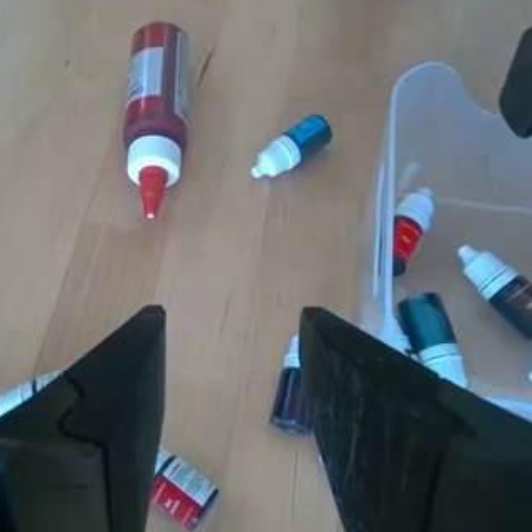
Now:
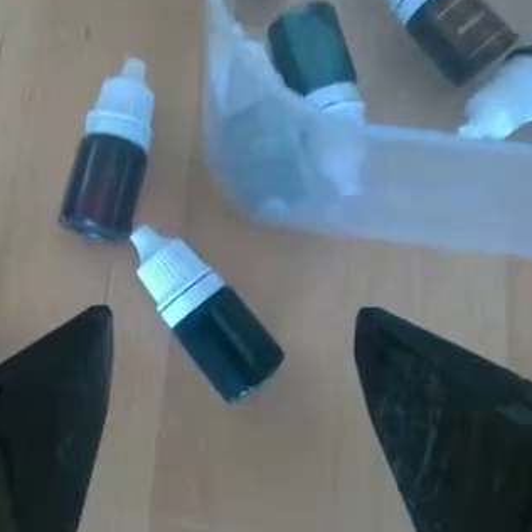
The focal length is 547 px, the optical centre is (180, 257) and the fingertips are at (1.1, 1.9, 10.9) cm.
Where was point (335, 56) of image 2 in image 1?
[441, 326]
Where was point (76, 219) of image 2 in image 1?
[283, 419]
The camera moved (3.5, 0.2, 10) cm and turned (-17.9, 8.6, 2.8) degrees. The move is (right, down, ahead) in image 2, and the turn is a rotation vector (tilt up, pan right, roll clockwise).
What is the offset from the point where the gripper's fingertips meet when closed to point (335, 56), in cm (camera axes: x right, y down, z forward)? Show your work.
Match in image 1: (441, 326)
Lens distortion: small
Without the rotation = (441, 326) rotated by (17.9, -8.6, -2.8) degrees = (347, 144)
Disparity in y = 144 - 56 = 88 px
Pixels from centre = 144 - 257 = -113 px
Depth = (focal length × move down - pixels from centre × move ahead) / disparity = (547 × 0.2 - (-113) × 10) / 88 = (109.4 - (-1130)) / 88 = 1239.4 / 88 = 14.1 cm
Right of the camera = (x - centre x) × depth / focal length = (335 - 180) × 14.1 / 547 = 4.0 cm
Down from the camera = (y - centre y) × depth / focal length = (56 - 257) × 14.1 / 547 = -5.2 cm
Offset = (right, down, depth) - fingertips = (4.0, -5.2, 14.1) - (1.1, 1.9, 10.9) = (2.9, -7.1, 3.2) cm
Between the fingers? no
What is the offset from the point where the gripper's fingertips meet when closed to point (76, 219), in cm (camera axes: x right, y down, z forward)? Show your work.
Match in image 1: (283, 419)
Lens distortion: small
Without the rotation = (283, 419) rotated by (17.9, -8.6, -2.8) degrees = (200, 239)
Disparity in x = 200 - 76 = 124 px
Pixels from centre = 200 - 180 = 20 px
Depth = (focal length × move right - pixels from centre × move ahead) / disparity = (547 × 3.5 - 20 × 10) / 124 = (1914.5 - 200) / 124 = 1714.5 / 124 = 13.8 cm
Right of the camera = (x - centre x) × depth / focal length = (76 - 180) × 13.8 / 547 = -2.6 cm
Down from the camera = (y - centre y) × depth / focal length = (219 - 257) × 13.8 / 547 = -1.0 cm
Offset = (right, down, depth) - fingertips = (-2.6, -1.0, 13.8) - (1.1, 1.9, 10.9) = (-3.7, -2.9, 2.9) cm
Between the fingers? no
